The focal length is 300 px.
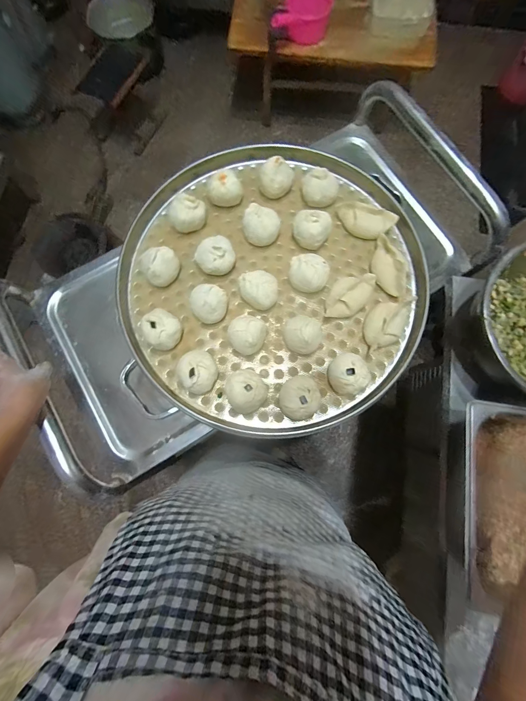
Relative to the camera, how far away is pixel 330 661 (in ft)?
0.573

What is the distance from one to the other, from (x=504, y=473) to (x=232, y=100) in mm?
1947

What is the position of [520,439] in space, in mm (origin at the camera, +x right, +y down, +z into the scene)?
(412, 142, 474)

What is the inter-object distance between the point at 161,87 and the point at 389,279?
1.752m

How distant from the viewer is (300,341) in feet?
1.454

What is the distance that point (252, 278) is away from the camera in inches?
18.29

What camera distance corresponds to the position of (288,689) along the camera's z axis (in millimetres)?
152

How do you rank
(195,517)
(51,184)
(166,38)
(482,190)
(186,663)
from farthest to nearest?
1. (166,38)
2. (51,184)
3. (482,190)
4. (195,517)
5. (186,663)

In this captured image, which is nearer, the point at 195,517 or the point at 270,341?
the point at 195,517

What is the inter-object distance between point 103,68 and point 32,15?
72.8cm

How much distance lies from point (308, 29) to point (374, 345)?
1457 mm

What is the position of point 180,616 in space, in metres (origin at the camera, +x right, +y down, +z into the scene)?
(-0.050, 0.160, 0.178)

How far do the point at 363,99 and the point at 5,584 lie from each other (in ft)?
2.934

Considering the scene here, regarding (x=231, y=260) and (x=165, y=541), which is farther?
(x=231, y=260)

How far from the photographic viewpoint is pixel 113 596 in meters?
0.185

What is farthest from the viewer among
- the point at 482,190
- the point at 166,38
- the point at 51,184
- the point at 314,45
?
the point at 166,38

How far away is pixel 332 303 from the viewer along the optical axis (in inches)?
18.65

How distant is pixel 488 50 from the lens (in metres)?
1.490

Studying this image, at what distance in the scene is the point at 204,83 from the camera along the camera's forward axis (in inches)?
61.49

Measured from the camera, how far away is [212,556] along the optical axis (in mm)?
214

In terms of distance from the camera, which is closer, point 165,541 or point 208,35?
point 165,541

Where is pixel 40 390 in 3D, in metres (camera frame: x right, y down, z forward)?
(-0.316, 0.057, 0.420)

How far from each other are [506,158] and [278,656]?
221.4 centimetres
